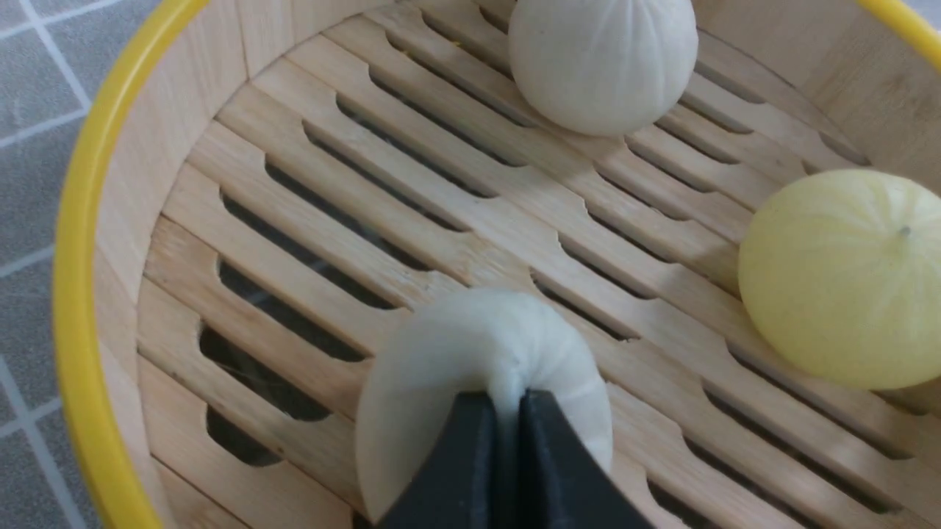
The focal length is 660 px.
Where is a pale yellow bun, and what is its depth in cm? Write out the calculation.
Pixel: (845, 276)
Opposite edges: (839, 169), (839, 383)
Size in the image = 383 - 169 = 214 px
Actual size: about 5.6 cm
Distance from the camera = focal length * actual size / size in the image = 660 * 5.6 / 214 = 17.3 cm
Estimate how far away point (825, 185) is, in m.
0.173
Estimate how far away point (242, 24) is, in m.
0.176
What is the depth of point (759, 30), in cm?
21.3
